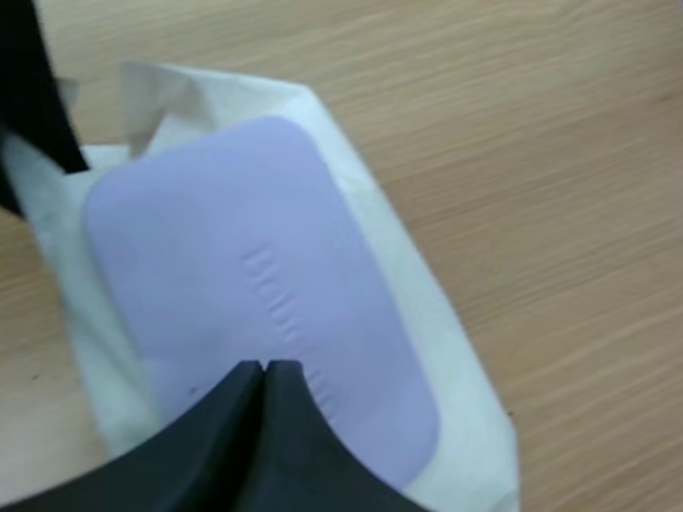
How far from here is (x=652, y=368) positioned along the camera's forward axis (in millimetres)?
261

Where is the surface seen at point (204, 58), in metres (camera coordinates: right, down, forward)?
(-0.064, -0.092, 0.248)

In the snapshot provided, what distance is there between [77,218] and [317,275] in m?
0.06

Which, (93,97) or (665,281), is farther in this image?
(665,281)

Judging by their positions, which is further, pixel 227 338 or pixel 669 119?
pixel 669 119

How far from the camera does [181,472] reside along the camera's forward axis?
0.07 m

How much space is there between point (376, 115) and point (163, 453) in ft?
0.69

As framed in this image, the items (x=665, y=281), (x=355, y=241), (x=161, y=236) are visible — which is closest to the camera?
(x=161, y=236)

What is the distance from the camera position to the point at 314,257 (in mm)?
142

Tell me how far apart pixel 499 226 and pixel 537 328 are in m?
0.05

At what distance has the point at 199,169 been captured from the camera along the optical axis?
132mm

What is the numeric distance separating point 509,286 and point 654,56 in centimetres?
16.1

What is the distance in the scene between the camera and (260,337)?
5.25 inches

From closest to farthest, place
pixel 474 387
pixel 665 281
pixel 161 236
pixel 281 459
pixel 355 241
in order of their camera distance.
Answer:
pixel 281 459 < pixel 161 236 < pixel 355 241 < pixel 474 387 < pixel 665 281

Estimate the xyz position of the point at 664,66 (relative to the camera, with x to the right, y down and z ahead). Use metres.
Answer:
(0.177, -0.104, 0.296)

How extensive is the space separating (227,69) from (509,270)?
0.530ft

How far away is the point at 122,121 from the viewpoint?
0.23 metres

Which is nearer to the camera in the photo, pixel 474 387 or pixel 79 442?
pixel 474 387

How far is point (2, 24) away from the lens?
0.361 feet

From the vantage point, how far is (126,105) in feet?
0.78

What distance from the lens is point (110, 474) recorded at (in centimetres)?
6.5

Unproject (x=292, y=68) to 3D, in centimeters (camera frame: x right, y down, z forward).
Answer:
(-2.3, -9.0, 25.5)

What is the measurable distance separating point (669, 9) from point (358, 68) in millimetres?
190
